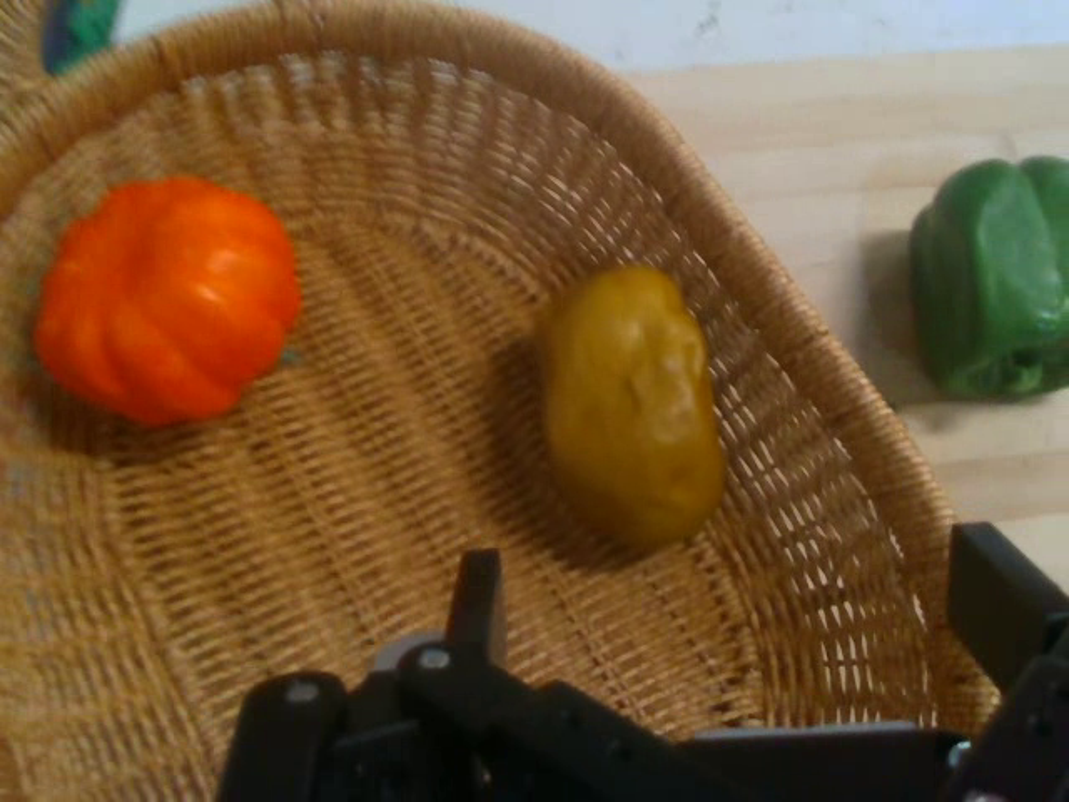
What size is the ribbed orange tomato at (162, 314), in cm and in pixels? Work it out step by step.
Actual size ≈ 8.0 cm
Edges: (120, 415), (218, 185)
Size in pixels = √((218 - 120)² + (415 - 185)²) = 250 px
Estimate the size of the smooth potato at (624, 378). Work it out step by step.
Actual size ≈ 9.3 cm
Edges: (608, 270), (650, 551)
Size in pixels = √((650 - 608)² + (551 - 270)²) = 284 px
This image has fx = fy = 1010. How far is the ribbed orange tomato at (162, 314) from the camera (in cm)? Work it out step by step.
Distance = focal length × actual size / size in pixels = 1010 × 8.0 / 250 = 32.3 cm
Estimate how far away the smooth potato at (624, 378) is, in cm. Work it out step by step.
Distance = focal length × actual size / size in pixels = 1010 × 9.3 / 284 = 33.1 cm
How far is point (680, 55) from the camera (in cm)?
44.9
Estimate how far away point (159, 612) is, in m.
0.327
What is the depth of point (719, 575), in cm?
34.9
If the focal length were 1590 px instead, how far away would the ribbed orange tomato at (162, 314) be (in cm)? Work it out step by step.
Distance = focal length × actual size / size in pixels = 1590 × 8.0 / 250 = 50.9 cm
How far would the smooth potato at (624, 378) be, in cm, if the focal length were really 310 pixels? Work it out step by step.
Distance = focal length × actual size / size in pixels = 310 × 9.3 / 284 = 10.2 cm
